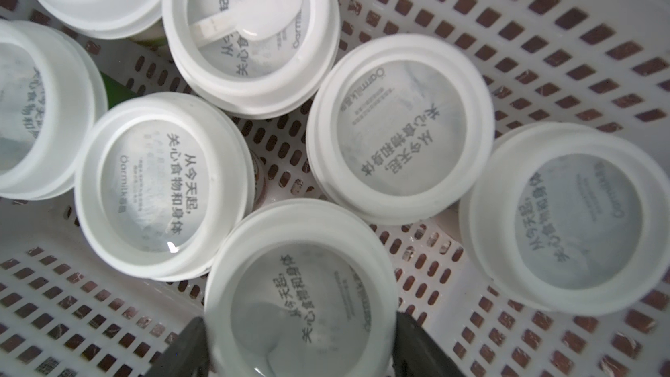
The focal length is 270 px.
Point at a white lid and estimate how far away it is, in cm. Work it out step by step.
Location: (400, 120)
Edge pixels: (324, 80), (477, 176)
Size in the image = √((477 - 324)² + (176 - 80)²) = 181 px
True size ≈ 6.6 cm
Distance from the camera = focal length × true size / size in the image = 270 × 6.6 / 181 = 9.8 cm
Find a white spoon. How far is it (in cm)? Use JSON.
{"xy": [266, 1], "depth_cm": 10.7}
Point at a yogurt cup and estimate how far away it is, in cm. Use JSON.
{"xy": [14, 90], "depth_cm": 11.5}
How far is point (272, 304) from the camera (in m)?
0.098
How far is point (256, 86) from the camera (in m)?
0.103
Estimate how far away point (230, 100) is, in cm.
10.9
